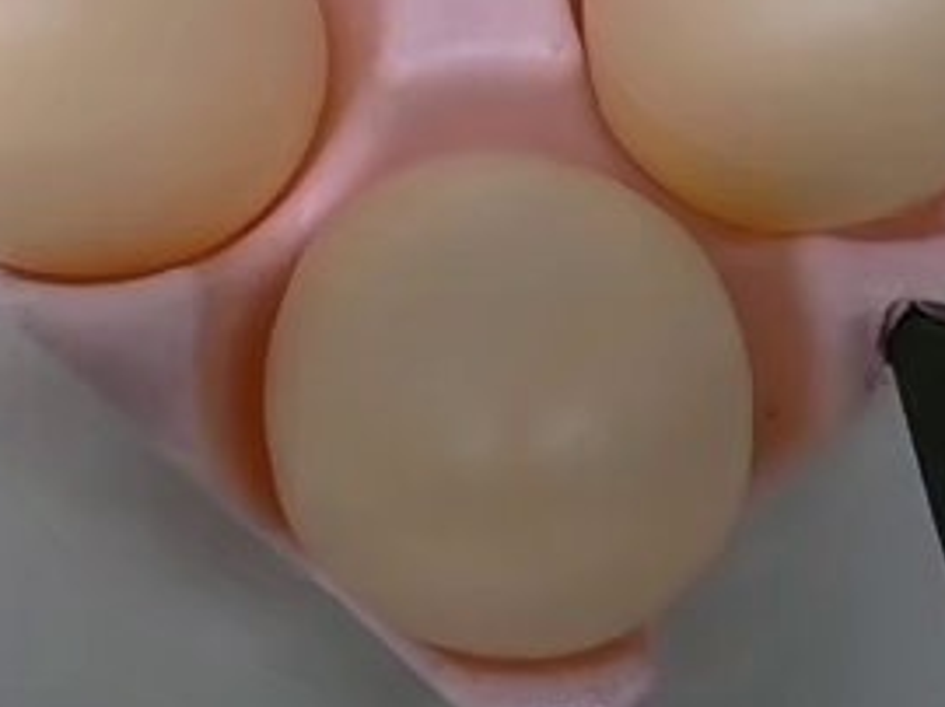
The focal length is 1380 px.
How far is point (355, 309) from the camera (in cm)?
9.7
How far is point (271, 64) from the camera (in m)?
0.11
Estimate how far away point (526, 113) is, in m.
0.12
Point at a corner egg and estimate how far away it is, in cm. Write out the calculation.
Pixel: (512, 404)
Edges: (507, 155), (507, 659)
Size in pixels = 659 − 155 = 504 px
True size ≈ 3.6 cm
Distance from the camera = focal length × true size / size in pixels = 1380 × 3.6 / 504 = 9.9 cm
